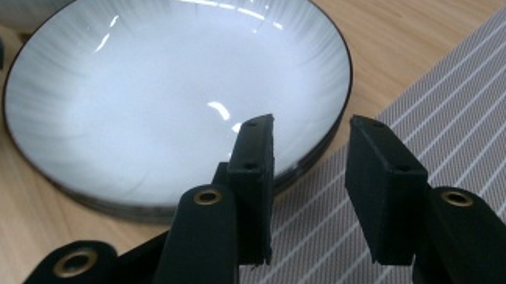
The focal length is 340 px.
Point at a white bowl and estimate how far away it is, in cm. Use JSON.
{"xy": [189, 50], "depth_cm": 24.0}
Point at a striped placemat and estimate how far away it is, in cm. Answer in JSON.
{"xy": [500, 119], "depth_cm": 22.9}
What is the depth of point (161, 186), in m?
0.175
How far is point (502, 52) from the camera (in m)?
0.273
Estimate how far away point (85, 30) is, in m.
0.215
